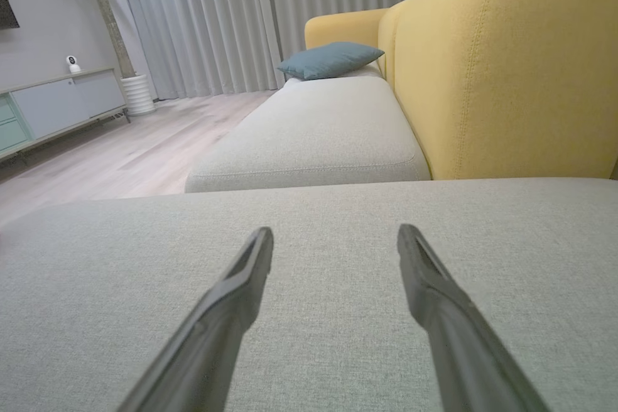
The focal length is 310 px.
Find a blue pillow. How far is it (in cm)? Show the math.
Position in the image: (328, 61)
Edges: (286, 73), (375, 48)
Apparent size = sqrt((375 - 286)^2 + (73 - 48)^2) = 92 px
True size: about 51.3 cm
Depth = focal length * true size / apparent size = 310 * 51.3 / 92 = 172.9 cm
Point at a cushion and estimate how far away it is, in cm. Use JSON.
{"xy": [585, 260], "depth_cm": 28.6}
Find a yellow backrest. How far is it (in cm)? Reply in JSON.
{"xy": [524, 40], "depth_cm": 45.5}
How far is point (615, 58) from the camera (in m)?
0.452
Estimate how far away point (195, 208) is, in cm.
46.2
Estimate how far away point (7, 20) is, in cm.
208.0
